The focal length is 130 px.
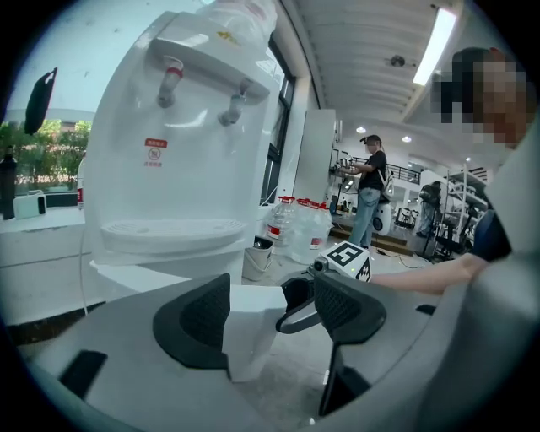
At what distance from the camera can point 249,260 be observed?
0.682m

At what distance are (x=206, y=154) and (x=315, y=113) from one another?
199.8 cm

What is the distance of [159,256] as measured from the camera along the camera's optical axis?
15.0 centimetres

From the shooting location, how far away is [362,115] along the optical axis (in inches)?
81.46

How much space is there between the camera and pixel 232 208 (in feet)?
0.837

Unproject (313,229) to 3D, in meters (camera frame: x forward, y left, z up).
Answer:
(0.966, -0.318, -0.110)

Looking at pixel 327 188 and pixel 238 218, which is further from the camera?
pixel 327 188

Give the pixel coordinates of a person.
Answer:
(369, 190)

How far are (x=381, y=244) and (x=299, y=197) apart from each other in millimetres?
1674

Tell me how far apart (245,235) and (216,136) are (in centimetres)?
20.5

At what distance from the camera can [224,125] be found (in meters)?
0.205

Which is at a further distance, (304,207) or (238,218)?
(304,207)

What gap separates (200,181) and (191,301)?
0.204 meters

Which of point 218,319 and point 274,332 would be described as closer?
point 218,319

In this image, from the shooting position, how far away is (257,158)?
9.52 inches

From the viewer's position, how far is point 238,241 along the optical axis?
9.93 inches

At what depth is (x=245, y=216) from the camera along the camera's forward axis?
261mm

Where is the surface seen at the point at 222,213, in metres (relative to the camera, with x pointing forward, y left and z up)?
(0.244, 0.100, 0.004)
